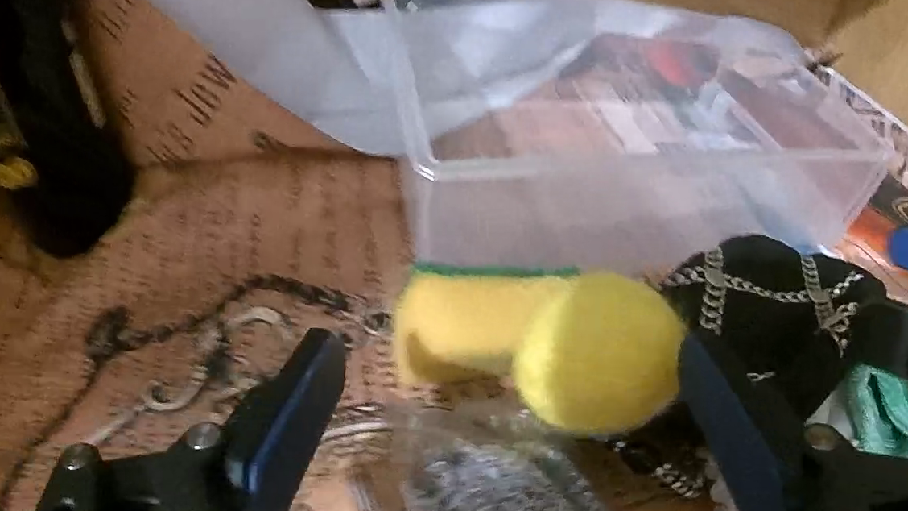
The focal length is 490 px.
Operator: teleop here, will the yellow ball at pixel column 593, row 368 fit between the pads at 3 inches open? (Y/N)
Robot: Y
